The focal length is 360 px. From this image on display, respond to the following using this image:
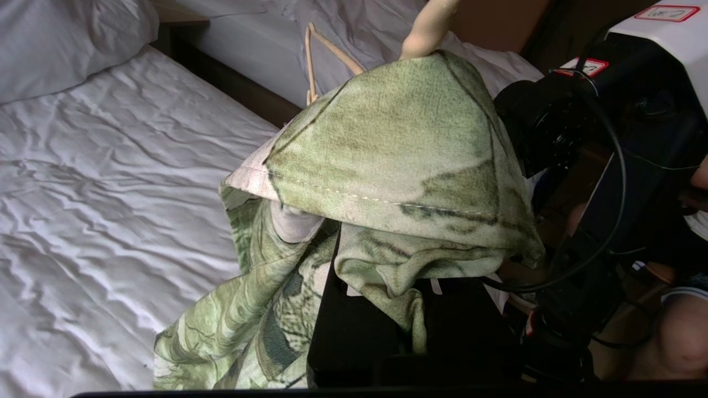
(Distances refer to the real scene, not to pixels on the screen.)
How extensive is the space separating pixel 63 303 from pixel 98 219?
0.156 meters

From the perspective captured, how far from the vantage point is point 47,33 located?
0.742 m

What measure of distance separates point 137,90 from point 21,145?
11.73 inches

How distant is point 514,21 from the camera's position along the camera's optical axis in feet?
6.551

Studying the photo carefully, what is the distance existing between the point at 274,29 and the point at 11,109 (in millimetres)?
1099

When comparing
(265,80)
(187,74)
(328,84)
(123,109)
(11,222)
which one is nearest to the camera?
(11,222)

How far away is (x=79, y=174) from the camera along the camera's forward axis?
2.087 feet

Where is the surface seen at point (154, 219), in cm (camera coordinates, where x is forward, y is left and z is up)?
(60.4, 34.0, -2.6)

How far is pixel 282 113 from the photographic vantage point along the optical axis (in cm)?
177.1

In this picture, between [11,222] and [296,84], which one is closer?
[11,222]

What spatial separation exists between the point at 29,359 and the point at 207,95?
72.7 centimetres

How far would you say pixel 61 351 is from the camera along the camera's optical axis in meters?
0.426

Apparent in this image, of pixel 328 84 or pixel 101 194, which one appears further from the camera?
pixel 328 84

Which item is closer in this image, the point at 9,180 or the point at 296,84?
the point at 9,180

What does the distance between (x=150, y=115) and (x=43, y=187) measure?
291 millimetres

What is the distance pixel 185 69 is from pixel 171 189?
555 mm

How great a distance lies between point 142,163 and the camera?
0.695 m

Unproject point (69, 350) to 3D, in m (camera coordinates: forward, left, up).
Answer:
(0.429, 0.344, -0.178)

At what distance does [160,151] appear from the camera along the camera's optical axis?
736 millimetres

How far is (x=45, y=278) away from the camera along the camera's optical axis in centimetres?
48.3

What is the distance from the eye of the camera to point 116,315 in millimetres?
475

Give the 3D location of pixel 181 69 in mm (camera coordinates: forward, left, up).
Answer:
(1037, 504, 395)

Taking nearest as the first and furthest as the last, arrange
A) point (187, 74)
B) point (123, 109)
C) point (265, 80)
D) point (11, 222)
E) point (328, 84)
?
1. point (11, 222)
2. point (123, 109)
3. point (187, 74)
4. point (328, 84)
5. point (265, 80)
